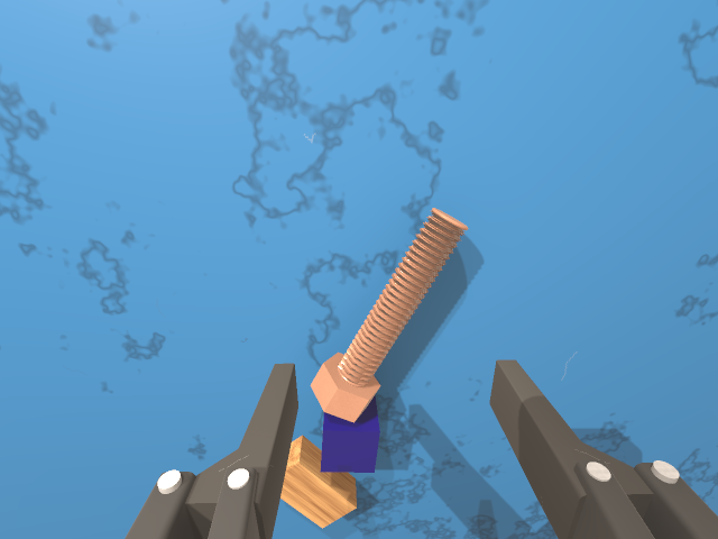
- How much distance separates the camera from the bolt near (386, 321)?
A. 0.12 m
B. 0.17 m
- B. 0.17 m
- Let me know the depth of the block near (351, 442).
A. 0.09 m
B. 0.19 m
- B. 0.19 m
- Depth of the spot at (613, 395) from the viewer?
A. 0.23 m
B. 0.14 m
C. 0.08 m
D. 0.39 m
- A. 0.23 m
- Tell me how far into the scene the spot at (438, 158) sits, measured from the camera.
A. 0.17 m
B. 0.31 m
- A. 0.17 m
